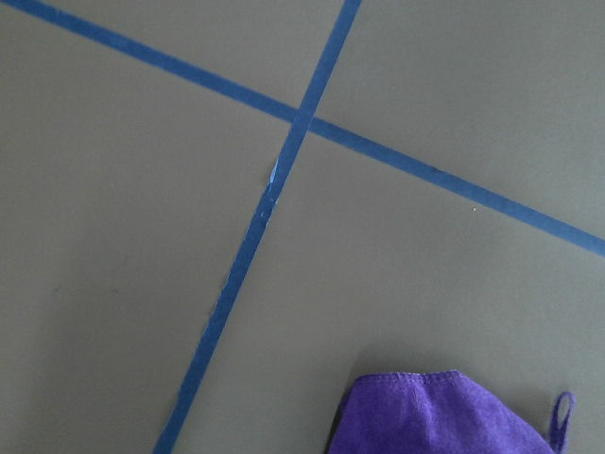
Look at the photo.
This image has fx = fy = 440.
Prompt: camera to the surface at (92, 297) distance pls
Response: 254 mm.

Prompt: Please tell me the depth of the surface at (313, 173) as seen from the camera.
Response: 268 mm.

Prompt: If I'm looking through this camera, how far away is the surface at (248, 116)?
Response: 266 mm.

Prompt: Estimate, in the real 3D scene, the distance from the surface at (501, 85) to the surface at (280, 31).
Response: 145 mm.

Prompt: The surface at (501, 85) — depth?
Response: 281 mm.

Prompt: Next, the distance between the surface at (229, 437) and the surface at (355, 251).
Response: 133 mm.

